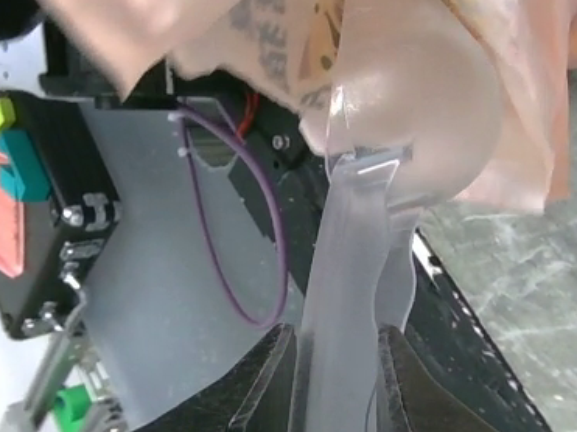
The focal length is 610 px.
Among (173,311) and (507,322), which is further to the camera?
(173,311)

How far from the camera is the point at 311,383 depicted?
13.6cm

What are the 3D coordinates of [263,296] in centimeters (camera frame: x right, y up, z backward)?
(-2.0, -6.7, -50.7)

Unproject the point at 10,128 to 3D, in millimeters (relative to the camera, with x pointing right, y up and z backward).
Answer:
(-293, 92, -690)

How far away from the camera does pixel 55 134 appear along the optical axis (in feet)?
2.23

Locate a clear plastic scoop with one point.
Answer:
[347, 404]

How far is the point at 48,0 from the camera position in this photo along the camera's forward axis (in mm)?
155

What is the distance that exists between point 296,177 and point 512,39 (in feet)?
0.94

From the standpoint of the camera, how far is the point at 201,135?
542mm

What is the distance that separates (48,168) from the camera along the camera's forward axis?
655 mm

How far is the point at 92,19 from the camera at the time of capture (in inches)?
6.07

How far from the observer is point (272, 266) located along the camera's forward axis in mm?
493

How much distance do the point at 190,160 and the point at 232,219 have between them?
0.07m

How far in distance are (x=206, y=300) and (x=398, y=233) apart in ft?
1.43

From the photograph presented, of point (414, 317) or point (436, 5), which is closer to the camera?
point (436, 5)

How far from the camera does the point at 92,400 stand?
0.82 m

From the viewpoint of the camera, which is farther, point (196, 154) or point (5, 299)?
point (5, 299)

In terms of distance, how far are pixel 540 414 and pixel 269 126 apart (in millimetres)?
276
